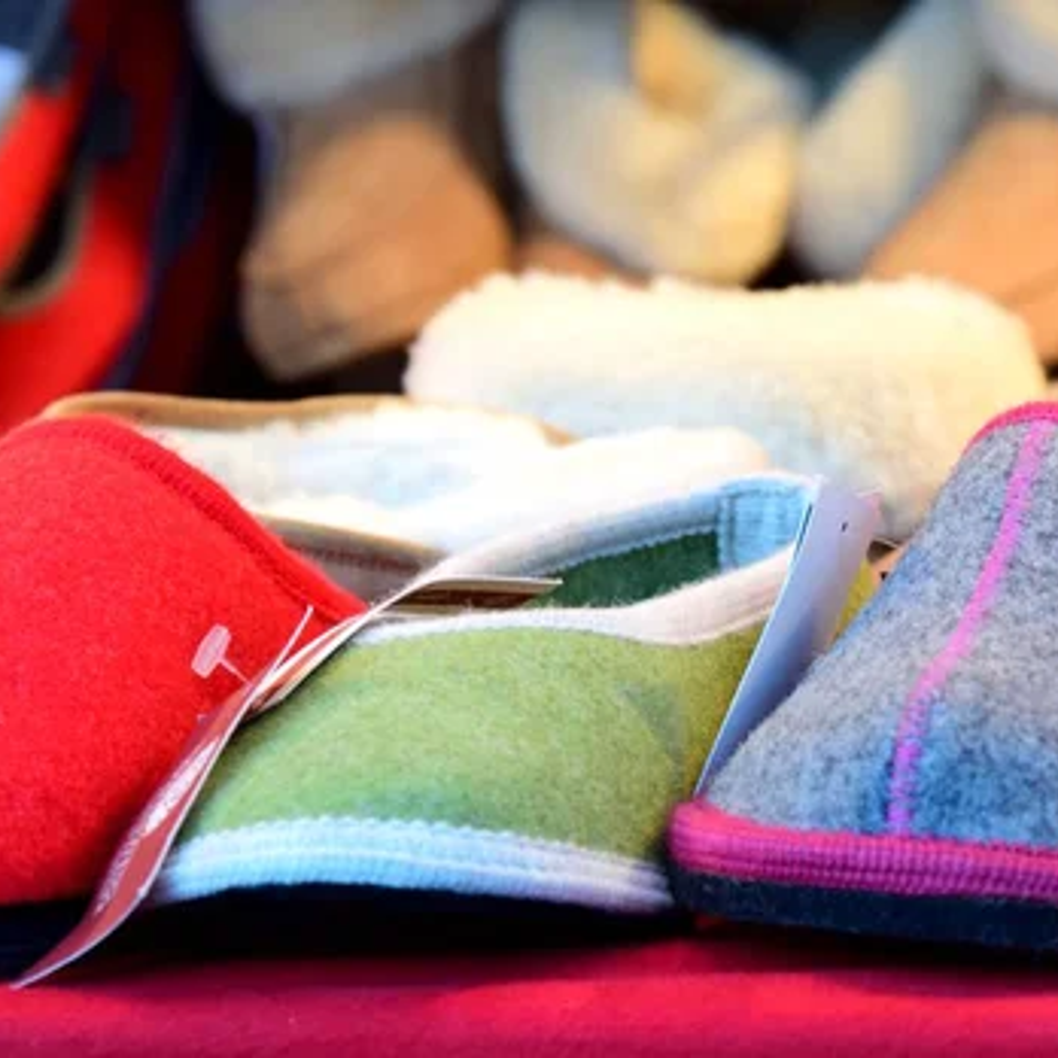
Query: how far is it the green felt slipper near (512,719) to the black rubber sole near (962,922)
I need it in inches.
Result: 3.9 inches.
Query: What depth does the camera see the black rubber sole near (962,922) at, in inches?
Result: 18.6 inches.
Query: From this vantage point, how far off is the paper tag on slipper near (229,719), in inches?
Result: 21.0 inches.
Query: Give me the range from the camera to the green felt slipper near (512,719). I need it in inches.
Result: 20.7 inches.
Query: Find the depth of pixel (761,834). I need it in inches.
Result: 19.4 inches.
Query: Need depth of pixel (804,773) from the camera. I need it in inches.
Result: 19.5 inches.
